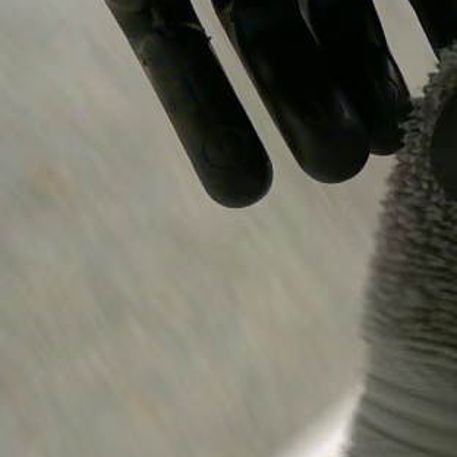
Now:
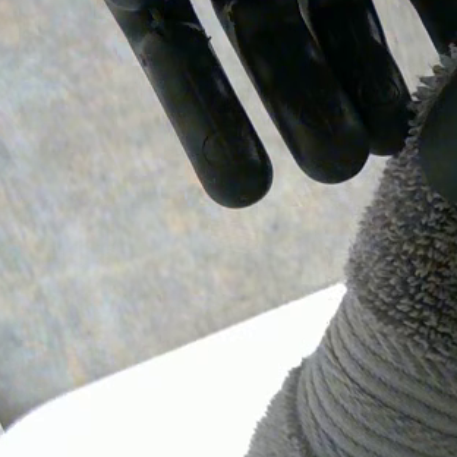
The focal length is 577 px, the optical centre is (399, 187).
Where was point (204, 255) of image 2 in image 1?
[184, 443]
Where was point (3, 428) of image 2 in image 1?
out of view
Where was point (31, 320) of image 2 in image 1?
out of view
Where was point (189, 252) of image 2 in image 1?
[167, 445]
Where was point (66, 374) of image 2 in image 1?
out of view
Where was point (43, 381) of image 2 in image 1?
out of view
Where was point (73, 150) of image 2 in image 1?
[11, 380]
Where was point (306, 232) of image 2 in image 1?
[285, 380]
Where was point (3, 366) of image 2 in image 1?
out of view
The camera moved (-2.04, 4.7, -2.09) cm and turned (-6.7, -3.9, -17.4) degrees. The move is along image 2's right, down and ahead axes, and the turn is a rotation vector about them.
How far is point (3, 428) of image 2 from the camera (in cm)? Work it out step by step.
In image 1: out of view, so can't triangulate
Depth ≈ 62.7 cm
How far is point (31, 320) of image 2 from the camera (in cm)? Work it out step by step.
In image 1: out of view, so can't triangulate
Depth ≈ 63.7 cm
